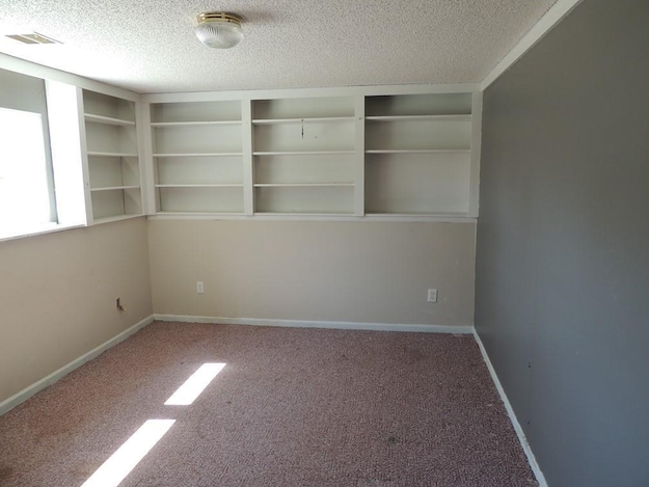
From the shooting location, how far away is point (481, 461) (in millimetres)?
2095

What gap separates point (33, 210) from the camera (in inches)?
118

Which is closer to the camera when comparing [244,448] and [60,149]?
[244,448]

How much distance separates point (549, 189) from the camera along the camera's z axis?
184cm

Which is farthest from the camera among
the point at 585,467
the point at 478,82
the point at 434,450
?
the point at 478,82

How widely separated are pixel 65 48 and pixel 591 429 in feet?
10.2

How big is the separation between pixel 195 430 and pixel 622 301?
219cm

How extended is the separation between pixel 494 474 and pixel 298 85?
3.04 m

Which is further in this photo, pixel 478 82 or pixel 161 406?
pixel 478 82

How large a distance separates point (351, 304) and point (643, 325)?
2.89m

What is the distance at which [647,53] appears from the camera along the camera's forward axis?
110 centimetres

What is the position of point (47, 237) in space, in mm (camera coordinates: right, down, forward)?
(-1917, -43, 2869)

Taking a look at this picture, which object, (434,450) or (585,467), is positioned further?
(434,450)

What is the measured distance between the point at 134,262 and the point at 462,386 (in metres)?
3.03

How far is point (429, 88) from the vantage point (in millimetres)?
3460

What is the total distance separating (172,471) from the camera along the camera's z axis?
2048mm

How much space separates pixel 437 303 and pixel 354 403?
151cm

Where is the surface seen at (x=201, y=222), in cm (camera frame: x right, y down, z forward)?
(-119, -20, 401)

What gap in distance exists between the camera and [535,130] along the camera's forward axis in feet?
6.70

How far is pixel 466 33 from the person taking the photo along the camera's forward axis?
218cm

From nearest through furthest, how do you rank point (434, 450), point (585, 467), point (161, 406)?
1. point (585, 467)
2. point (434, 450)
3. point (161, 406)

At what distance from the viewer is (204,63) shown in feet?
9.02

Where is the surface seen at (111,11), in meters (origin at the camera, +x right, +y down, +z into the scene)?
(-0.94, -1.02, 1.83)
